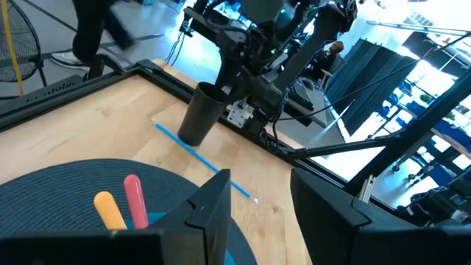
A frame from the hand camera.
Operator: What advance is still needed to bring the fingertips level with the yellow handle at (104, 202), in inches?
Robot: 4.1 in.
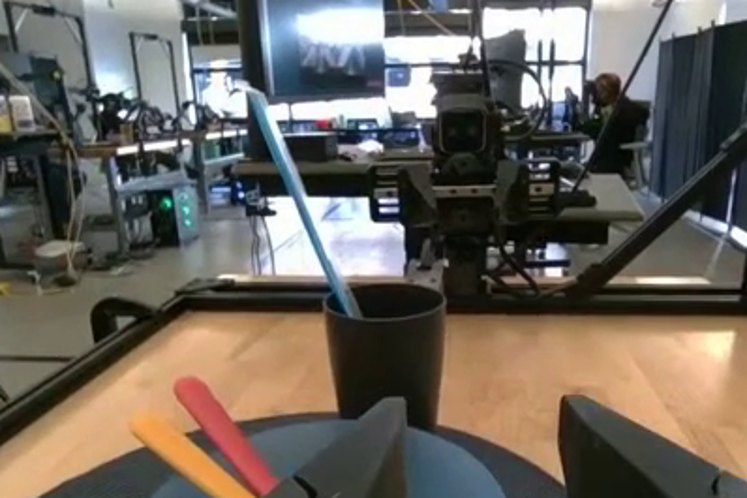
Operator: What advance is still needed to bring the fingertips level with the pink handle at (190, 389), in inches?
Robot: 8.2 in.
